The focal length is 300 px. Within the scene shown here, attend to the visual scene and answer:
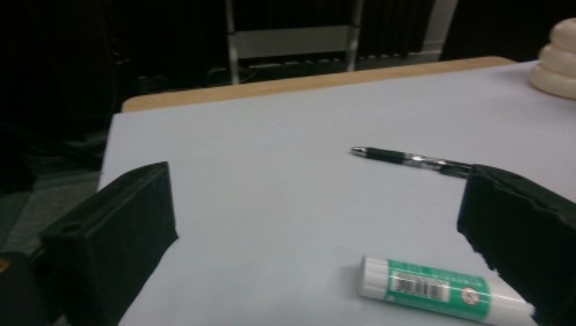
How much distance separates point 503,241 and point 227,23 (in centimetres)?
169.9

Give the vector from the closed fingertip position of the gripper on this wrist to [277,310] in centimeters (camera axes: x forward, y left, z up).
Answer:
(6.9, 1.6, -8.4)

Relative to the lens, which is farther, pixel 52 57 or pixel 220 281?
pixel 52 57

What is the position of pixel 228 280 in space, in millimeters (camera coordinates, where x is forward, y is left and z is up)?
(198, 40, -79)

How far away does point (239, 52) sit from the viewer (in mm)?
1725

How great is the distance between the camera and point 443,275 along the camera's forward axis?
178 mm

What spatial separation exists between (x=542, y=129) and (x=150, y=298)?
1.543 feet

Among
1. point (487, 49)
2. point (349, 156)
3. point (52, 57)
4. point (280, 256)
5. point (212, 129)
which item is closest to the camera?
point (280, 256)

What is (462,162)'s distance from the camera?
31.2 cm

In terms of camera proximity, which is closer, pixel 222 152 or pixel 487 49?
pixel 222 152

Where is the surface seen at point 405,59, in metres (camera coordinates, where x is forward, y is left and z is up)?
(2.506, -1.002, 0.891)

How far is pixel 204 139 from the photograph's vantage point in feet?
1.100

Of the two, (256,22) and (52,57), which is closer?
(52,57)

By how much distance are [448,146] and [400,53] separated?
252.7cm

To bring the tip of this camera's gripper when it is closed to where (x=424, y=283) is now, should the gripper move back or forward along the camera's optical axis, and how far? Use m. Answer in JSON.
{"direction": "forward", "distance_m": 0.060}

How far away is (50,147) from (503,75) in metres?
1.454

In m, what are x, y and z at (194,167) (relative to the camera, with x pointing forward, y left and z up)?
(0.293, 0.093, -0.004)

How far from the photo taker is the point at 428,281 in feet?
0.571

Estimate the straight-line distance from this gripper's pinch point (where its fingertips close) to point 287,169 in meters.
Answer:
0.182

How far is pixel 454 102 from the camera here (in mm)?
430

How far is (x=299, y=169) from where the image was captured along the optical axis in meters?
0.296

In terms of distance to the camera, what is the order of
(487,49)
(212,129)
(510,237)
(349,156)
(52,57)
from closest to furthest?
(510,237)
(349,156)
(212,129)
(52,57)
(487,49)

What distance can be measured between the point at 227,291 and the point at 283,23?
187.9 cm

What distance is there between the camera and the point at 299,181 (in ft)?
0.921

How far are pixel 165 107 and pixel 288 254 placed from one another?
11.02 inches

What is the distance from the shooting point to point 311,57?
2.268 meters

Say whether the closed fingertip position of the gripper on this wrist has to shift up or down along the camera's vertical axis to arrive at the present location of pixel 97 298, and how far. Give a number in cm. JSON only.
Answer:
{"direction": "down", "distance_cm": 2.0}
